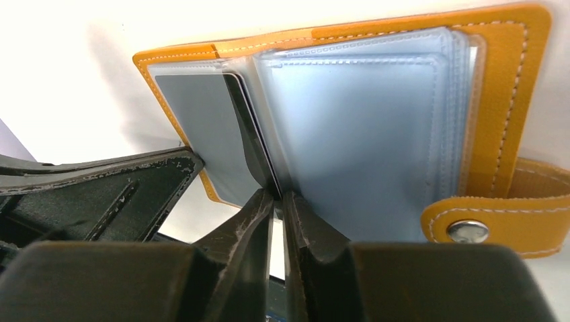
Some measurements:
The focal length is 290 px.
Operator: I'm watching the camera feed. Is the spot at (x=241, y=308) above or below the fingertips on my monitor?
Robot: below
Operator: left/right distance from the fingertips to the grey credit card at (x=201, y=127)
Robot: left 4.0 cm
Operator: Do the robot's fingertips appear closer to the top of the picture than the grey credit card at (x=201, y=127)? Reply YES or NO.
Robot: NO
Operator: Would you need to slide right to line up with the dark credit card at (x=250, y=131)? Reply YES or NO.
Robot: NO
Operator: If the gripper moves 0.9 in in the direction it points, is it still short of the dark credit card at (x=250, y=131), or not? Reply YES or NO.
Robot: NO
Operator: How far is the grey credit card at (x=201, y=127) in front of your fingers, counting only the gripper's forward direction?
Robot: 3.0 cm
